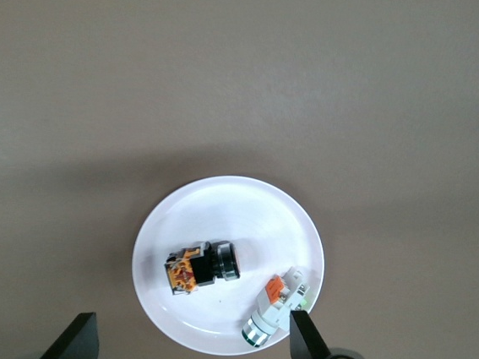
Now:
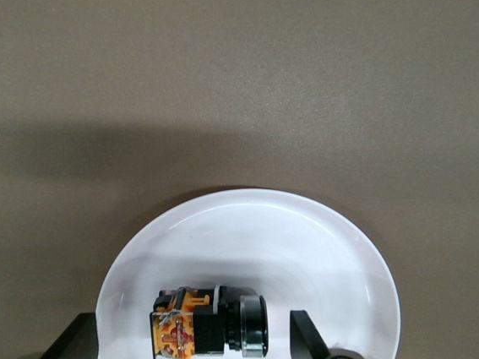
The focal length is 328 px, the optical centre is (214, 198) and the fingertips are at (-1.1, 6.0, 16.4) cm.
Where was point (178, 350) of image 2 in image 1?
[186, 284]
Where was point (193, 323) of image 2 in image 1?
[190, 264]
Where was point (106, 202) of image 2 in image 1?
[124, 203]
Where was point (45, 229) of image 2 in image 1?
[88, 226]
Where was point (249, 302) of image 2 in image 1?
[223, 248]
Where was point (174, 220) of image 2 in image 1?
[168, 206]
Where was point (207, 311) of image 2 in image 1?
[197, 256]
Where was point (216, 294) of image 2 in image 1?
[202, 245]
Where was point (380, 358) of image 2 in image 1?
[317, 269]
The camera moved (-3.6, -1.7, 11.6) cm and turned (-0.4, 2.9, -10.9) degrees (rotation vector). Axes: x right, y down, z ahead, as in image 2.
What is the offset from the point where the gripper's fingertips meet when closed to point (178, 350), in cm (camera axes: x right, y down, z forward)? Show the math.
Same point in image 1: (186, 284)
Lens distortion: small
With the camera's turn undone = (186, 284) rotated by (0.4, -2.9, 10.9) degrees = (154, 274)
Shift in y = 274 - 350 = -76 px
Pixels from centre = 274 - 198 = 76 px
Depth = (focal length × move down - pixels from centre × move ahead) / shift = (328 × (-1.7) - 76 × 11.6) / (-76) = (-557.6 - 881.6) / (-76) = -1439.2 / (-76) = 18.9 cm
Right of the camera = (x - centre x) × depth / focal length = (178 - 214) × 18.9 / 328 = -2.1 cm
Down from the camera = (y - centre y) × depth / focal length = (350 - 198) × 18.9 / 328 = 8.8 cm
Offset = (right, down, depth) - fingertips = (-2.1, 8.8, 18.9) - (-1.1, 6.0, 16.4) = (-1.0, 2.8, 2.5) cm
If I closed now, would that point be between the fingertips? no
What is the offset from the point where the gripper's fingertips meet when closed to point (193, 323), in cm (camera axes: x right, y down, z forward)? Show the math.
Same point in image 1: (190, 264)
Lens distortion: small
With the camera's turn undone = (190, 264) rotated by (0.4, -2.9, 10.9) degrees = (161, 255)
Shift in y = 255 - 323 = -68 px
Pixels from centre = 255 - 198 = 57 px
Depth = (focal length × move down - pixels from centre × move ahead) / shift = (328 × (-1.7) - 57 × 11.6) / (-68) = (-557.6 - 661.2) / (-68) = -1218.8 / (-68) = 17.9 cm
Right of the camera = (x - centre x) × depth / focal length = (193 - 214) × 17.9 / 328 = -1.1 cm
Down from the camera = (y - centre y) × depth / focal length = (323 - 198) × 17.9 / 328 = 6.8 cm
Offset = (right, down, depth) - fingertips = (-1.1, 6.8, 17.9) - (-1.1, 6.0, 16.4) = (0.0, 0.8, 1.5) cm
If I closed now, would that point be between the fingertips? maybe
